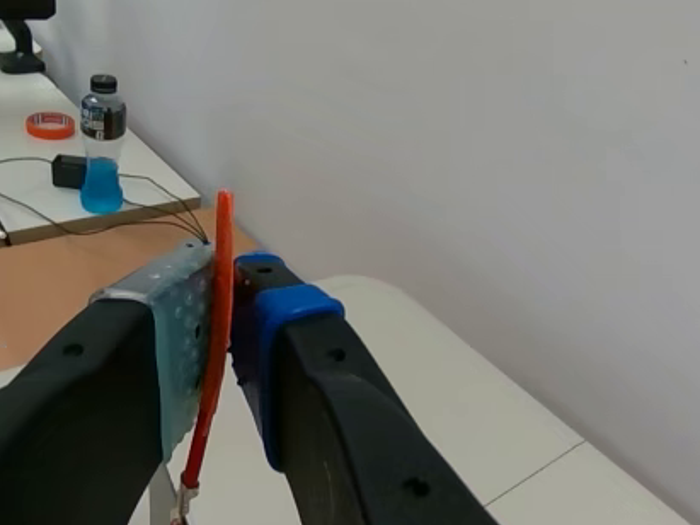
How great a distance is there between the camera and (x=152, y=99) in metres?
1.261

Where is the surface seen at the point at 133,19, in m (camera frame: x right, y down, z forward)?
(-0.416, -0.467, 1.245)

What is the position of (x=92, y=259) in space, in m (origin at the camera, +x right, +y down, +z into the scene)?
(-0.388, -0.004, 0.975)

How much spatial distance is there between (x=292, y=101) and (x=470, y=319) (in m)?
0.404

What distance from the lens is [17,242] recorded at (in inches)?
38.32

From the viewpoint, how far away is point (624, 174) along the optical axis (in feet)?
2.090

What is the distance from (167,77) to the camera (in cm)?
120.2

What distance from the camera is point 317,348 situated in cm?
9.4

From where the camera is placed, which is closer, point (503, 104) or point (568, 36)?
point (568, 36)

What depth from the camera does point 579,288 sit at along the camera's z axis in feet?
2.288

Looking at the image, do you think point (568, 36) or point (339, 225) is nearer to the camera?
point (568, 36)

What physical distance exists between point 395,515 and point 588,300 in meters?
0.675

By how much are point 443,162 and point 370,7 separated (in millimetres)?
211

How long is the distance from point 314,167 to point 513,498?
57.1 centimetres

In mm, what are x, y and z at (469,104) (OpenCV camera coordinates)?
(129, -172, 742)

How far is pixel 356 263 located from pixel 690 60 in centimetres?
48.8

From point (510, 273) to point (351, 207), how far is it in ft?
0.833

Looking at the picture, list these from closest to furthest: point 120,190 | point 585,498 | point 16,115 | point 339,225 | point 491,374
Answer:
point 585,498 → point 491,374 → point 339,225 → point 120,190 → point 16,115

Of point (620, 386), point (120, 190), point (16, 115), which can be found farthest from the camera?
point (16, 115)

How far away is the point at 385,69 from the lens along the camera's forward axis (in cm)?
81.5

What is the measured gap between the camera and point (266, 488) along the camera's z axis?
0.468 meters

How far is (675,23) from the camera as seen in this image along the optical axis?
0.574 metres

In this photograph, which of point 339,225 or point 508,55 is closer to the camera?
point 508,55
